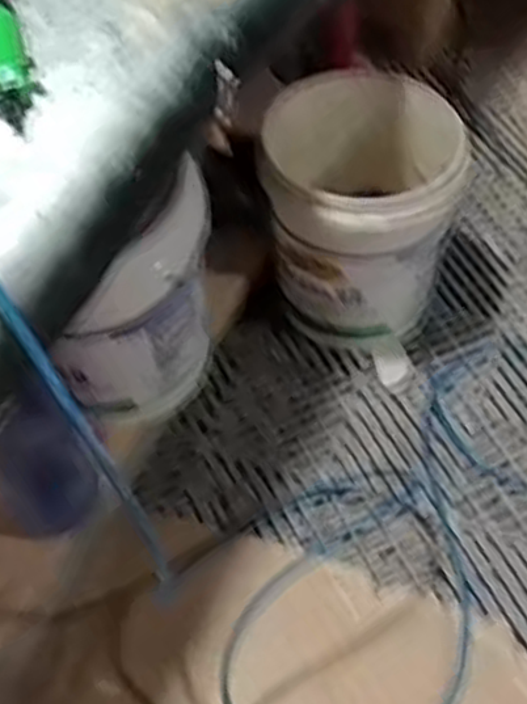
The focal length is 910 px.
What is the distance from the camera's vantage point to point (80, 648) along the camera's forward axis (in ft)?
3.946

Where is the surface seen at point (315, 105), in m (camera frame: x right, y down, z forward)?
(0.081, -0.381, 1.413)

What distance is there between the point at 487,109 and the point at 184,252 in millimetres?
1093

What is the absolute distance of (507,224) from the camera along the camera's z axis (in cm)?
173.8

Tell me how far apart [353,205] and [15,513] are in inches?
23.60

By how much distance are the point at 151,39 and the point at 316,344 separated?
0.704 metres

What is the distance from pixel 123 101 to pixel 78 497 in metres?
0.502

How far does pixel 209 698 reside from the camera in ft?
3.815

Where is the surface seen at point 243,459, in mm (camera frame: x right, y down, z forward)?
(-31, 165, 1406)

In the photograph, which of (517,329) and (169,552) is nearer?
(169,552)

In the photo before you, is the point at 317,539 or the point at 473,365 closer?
the point at 317,539

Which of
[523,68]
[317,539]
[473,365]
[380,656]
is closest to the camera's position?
[380,656]

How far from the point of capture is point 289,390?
1.491 m

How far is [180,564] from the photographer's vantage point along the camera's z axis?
4.220 feet

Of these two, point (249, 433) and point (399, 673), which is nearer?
point (399, 673)

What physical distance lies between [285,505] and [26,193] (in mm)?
722

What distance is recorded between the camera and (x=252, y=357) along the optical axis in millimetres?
1519

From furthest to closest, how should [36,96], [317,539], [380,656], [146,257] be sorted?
[317,539] > [380,656] > [146,257] > [36,96]

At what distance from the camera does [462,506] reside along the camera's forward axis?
53.26 inches

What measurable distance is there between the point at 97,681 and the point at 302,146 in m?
0.845

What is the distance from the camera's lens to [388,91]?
55.88 inches

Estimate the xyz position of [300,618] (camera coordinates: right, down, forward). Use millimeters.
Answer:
(51, 359, 1227)

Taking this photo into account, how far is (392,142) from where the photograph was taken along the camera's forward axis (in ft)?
4.825
